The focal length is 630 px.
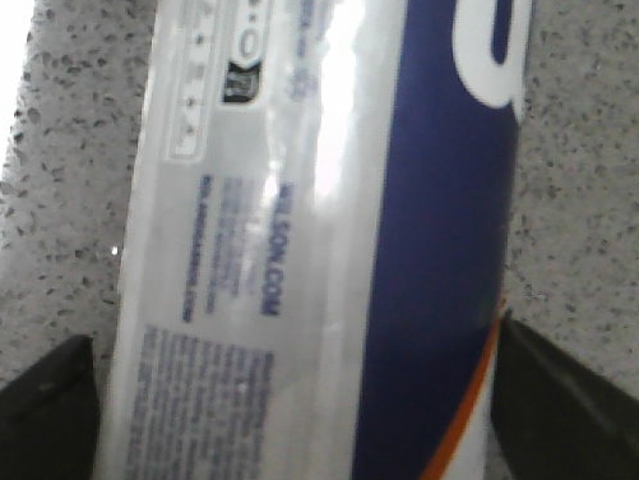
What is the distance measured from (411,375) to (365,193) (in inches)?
0.98

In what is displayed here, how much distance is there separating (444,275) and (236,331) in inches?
1.13

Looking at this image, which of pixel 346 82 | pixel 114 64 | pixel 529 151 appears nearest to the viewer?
pixel 346 82

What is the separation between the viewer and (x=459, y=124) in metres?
0.085

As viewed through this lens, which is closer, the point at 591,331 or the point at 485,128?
the point at 485,128

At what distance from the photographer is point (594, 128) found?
0.626 feet

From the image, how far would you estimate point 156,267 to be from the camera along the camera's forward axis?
85mm

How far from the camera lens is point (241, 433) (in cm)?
8.1

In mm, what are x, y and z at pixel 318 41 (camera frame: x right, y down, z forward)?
(0, -25, 79)

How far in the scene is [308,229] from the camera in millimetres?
80

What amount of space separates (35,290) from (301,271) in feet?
0.289

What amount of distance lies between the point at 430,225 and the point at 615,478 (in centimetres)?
3.7

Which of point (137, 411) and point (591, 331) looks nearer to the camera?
point (137, 411)

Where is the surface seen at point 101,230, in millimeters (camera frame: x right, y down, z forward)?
(-51, -2, 146)

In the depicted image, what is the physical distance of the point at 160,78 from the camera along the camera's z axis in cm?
8.8

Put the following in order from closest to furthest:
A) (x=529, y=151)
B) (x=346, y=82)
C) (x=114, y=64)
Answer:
(x=346, y=82) → (x=114, y=64) → (x=529, y=151)

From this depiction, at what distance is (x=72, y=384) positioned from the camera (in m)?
0.101

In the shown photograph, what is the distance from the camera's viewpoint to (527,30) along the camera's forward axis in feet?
0.312

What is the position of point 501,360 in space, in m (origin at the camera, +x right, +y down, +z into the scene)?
(0.032, 0.021, 0.114)

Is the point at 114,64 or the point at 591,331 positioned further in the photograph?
the point at 591,331

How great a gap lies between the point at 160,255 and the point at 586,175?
14.7 centimetres

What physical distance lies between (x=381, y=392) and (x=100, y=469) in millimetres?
41

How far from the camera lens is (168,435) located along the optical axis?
83 millimetres
